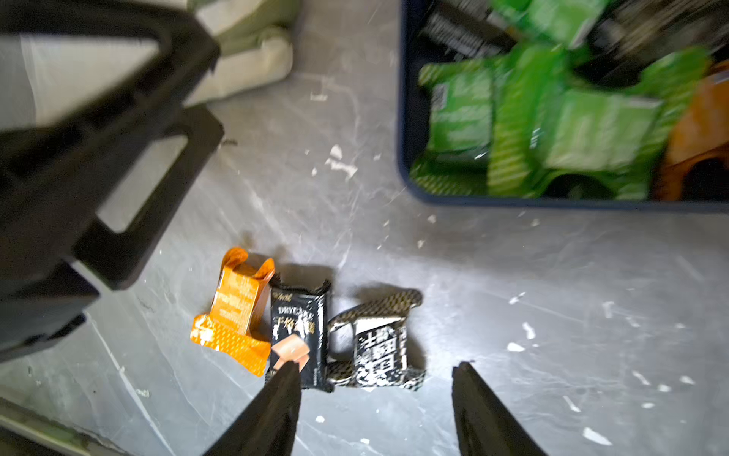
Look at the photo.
Q: Quick one: the surface at column 665, row 29 nearer the lens than the surface at column 289, row 55? Write 1 for yes and 0 for no.
A: 1
Q: How far away does the surface at column 610, row 258 sit from the point where this was shot? A rough figure will do.
A: 0.16 meters.
Q: Tell me the distance from the camera to the surface at column 356, row 188. A rough figure will do.
A: 0.18 meters.
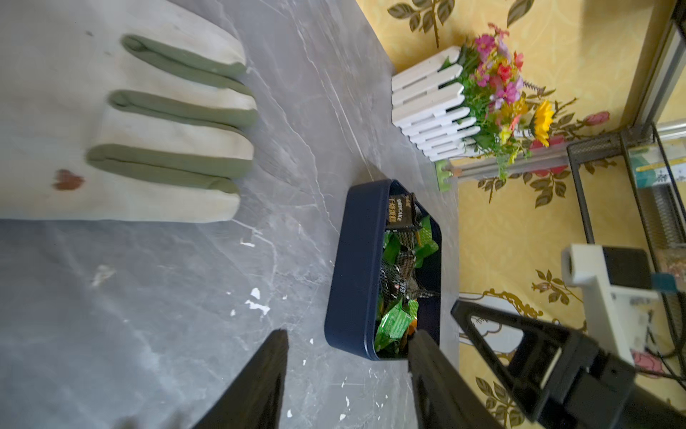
Q: Quick one: the surface at column 517, row 162 nearer the lens than the surface at column 120, row 320? Write 1 for yes and 0 for no.
A: 0
Q: How far away does the surface at column 307, row 62 sit from the point where this was shot? A rough figure will do.
A: 0.28 meters.
Q: Tell me the distance from the camera to the surface at column 403, row 405. A rough figure will do.
A: 0.36 meters.
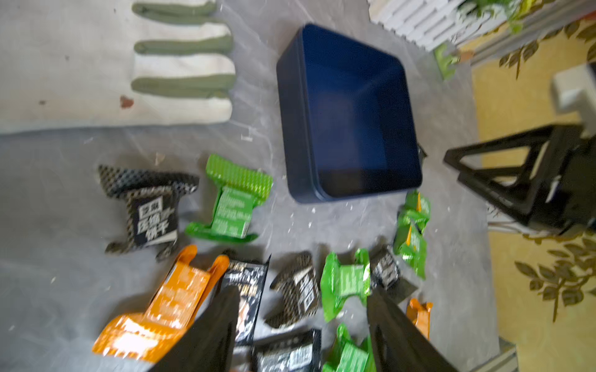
Q: Quick one: the surface at column 63, row 214 nearer the lens than the surface at column 277, row 255? Write 1 for yes and 0 for no.
A: 1
Q: How far away does the surface at column 234, row 139 sit from the point where this was shot? A rough figure will do.
A: 0.23 meters.
Q: Tell me the distance from the camera to the surface at column 91, row 222. A rough figure will do.
A: 0.16 meters.
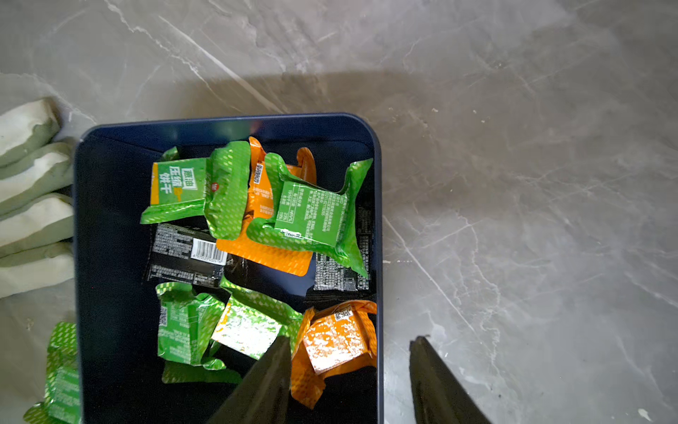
Q: Quick one: the surface at column 111, row 98 nearer the lens than the surface at column 309, row 366? Write 1 for yes and 0 for no.
A: 0
Q: How far away does the surface at column 93, row 343 sit from the point where this was shot? A rough figure will do.
A: 0.16 meters.
Q: Tell me the distance from the camera to the surface at column 90, row 346. A rough figure will do.
A: 0.15 meters.
